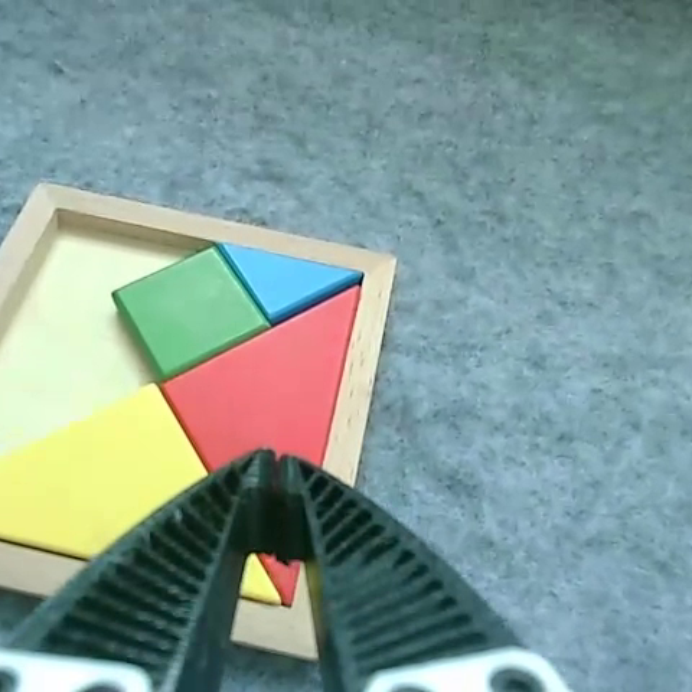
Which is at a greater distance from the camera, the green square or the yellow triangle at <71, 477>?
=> the green square
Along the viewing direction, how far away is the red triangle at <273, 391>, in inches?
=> 7.1in
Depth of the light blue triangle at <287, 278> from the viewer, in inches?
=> 7.9in
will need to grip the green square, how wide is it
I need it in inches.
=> 1.4in
